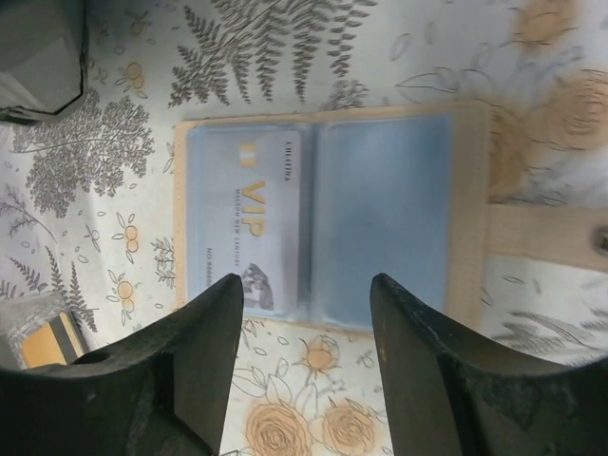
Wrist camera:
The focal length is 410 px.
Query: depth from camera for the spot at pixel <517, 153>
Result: approx. 164 mm
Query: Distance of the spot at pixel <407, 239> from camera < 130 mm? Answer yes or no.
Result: no
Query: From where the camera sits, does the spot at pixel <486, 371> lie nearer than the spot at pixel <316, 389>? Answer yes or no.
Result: yes
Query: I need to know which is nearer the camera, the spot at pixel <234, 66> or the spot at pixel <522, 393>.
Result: the spot at pixel <522, 393>
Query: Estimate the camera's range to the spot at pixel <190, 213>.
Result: approx. 225 mm
